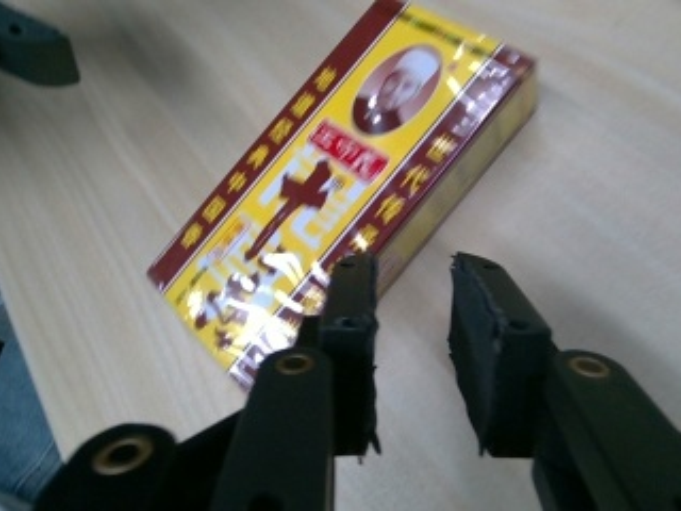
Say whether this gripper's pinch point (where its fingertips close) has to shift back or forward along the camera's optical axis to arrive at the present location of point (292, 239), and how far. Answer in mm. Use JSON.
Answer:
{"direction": "forward", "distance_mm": 21}

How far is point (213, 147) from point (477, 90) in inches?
4.34

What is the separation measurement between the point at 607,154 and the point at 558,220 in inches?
0.95

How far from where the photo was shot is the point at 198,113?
199 mm

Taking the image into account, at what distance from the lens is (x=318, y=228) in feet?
0.427

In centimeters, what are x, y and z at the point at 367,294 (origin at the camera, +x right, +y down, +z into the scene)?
(0.5, 0.7, 8.3)

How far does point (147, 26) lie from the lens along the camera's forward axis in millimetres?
231

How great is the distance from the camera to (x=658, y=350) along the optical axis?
0.364 feet

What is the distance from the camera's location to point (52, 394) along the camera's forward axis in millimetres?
183

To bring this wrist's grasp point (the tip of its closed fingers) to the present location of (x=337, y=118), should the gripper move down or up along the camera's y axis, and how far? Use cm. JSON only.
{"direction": "up", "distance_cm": 5.0}

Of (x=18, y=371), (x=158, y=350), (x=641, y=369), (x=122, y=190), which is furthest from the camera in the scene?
(x=18, y=371)

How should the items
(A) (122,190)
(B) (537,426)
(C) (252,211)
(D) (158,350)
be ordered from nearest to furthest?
(B) (537,426)
(C) (252,211)
(D) (158,350)
(A) (122,190)

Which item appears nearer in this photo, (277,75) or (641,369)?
(641,369)

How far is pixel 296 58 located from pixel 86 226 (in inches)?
4.51

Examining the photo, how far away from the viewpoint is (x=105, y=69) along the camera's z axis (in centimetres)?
23.4

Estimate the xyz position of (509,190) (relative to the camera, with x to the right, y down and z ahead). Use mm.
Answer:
(52, -20, 138)

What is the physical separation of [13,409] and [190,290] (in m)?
0.253

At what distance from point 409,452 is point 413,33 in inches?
4.83

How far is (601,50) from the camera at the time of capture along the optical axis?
0.455ft

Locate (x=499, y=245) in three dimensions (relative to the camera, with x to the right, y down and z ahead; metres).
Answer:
(0.047, -0.003, 0.134)

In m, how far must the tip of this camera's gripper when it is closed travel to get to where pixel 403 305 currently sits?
0.030

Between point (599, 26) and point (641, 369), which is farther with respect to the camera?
point (599, 26)

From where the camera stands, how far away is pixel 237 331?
0.428 feet

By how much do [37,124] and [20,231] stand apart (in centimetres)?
5.9

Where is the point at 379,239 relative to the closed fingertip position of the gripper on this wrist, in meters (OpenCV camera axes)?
(-0.005, -0.013, 0.012)

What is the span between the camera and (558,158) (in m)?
0.135

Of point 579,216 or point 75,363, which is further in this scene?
point 75,363
